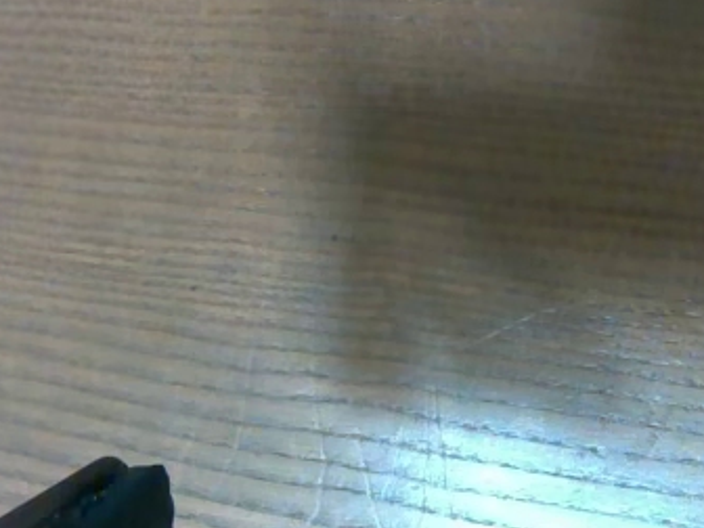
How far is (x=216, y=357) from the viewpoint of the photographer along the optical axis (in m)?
0.178

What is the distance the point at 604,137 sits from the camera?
0.147 m

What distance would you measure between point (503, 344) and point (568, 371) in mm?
16

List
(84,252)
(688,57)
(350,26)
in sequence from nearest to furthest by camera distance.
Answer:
(688,57)
(350,26)
(84,252)

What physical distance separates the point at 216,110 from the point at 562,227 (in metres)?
0.089

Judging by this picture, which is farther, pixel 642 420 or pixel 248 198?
pixel 248 198

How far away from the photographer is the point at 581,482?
153 millimetres

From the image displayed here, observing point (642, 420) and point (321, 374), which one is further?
point (321, 374)

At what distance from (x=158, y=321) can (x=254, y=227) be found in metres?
0.035

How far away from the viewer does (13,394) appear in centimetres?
19.5

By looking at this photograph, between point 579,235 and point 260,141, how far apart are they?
0.080m

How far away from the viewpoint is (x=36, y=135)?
189 millimetres

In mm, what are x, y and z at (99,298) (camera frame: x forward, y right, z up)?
(186, -63, -8)

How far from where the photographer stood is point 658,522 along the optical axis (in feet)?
0.486

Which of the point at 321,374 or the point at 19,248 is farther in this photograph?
the point at 19,248

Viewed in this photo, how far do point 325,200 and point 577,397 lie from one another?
75mm

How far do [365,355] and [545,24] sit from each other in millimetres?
89

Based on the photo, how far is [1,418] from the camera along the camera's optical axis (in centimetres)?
19.6

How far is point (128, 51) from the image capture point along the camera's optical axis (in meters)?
0.181

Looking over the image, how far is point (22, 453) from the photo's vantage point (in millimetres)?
195

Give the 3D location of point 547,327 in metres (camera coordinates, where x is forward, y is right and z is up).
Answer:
(0.153, 0.045, -0.015)

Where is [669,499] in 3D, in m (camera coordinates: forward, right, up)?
(0.147, 0.072, -0.054)

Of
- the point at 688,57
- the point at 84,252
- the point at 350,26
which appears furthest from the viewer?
the point at 84,252
